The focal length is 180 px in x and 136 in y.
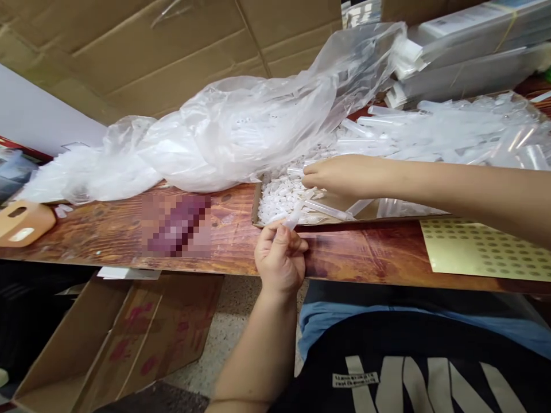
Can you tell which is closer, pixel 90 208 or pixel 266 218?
pixel 266 218

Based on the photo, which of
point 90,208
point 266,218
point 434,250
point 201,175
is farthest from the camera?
point 90,208

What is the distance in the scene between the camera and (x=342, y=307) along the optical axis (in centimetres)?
34.2

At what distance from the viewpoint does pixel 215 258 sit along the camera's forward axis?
0.337m

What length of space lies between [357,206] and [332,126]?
0.214 m

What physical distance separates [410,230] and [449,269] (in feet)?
0.235

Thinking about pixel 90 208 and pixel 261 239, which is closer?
pixel 261 239

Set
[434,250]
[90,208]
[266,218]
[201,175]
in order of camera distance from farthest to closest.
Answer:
[90,208]
[201,175]
[266,218]
[434,250]

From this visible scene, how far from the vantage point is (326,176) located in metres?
0.212

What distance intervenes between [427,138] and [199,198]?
17.11 inches

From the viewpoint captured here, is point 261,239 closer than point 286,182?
Yes

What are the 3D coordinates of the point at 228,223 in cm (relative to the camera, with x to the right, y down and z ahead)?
(-9.3, 4.5, 37.1)

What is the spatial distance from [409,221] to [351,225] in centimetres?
8.2

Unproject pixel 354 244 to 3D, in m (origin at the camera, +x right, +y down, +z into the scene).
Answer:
(0.118, 0.075, 0.266)

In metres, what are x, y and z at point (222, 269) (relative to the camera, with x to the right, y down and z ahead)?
(-0.091, 0.144, 0.318)

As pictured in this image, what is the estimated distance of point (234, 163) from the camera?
32.7cm

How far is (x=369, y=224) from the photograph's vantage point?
0.894 ft

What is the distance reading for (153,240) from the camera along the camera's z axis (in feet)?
1.435

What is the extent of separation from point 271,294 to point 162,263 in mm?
264

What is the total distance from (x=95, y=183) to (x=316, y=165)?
0.626 m

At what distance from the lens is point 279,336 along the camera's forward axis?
9.21 inches

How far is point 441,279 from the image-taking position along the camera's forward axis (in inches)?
8.31

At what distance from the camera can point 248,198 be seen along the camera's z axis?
392 mm
